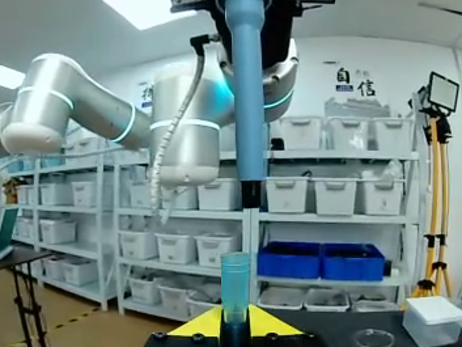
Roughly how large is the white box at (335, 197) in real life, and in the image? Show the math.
Real size ~ 22.2 cm
Endpoints: (335, 178), (335, 214)
Size in pixels = 214 - 178 = 36 px
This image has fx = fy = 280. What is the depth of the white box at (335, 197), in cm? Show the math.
Distance from the camera = focal length * real size / size in pixels = 280 * 22.2 / 36 = 172.7 cm
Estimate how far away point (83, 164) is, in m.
2.40
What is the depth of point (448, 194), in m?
1.59
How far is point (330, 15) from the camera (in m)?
1.85
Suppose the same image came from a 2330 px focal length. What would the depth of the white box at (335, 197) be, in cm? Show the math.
Distance from the camera = focal length * real size / size in pixels = 2330 * 22.2 / 36 = 1436.8 cm
